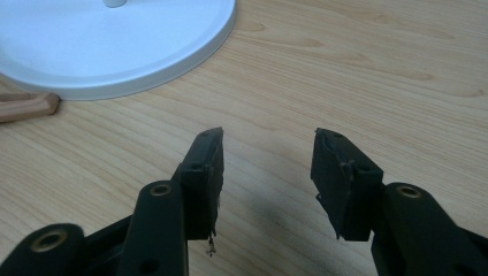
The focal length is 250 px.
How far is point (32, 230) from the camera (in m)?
0.127
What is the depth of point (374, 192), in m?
0.073
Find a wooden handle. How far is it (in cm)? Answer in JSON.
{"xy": [21, 106], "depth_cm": 15.3}
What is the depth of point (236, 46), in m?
0.203
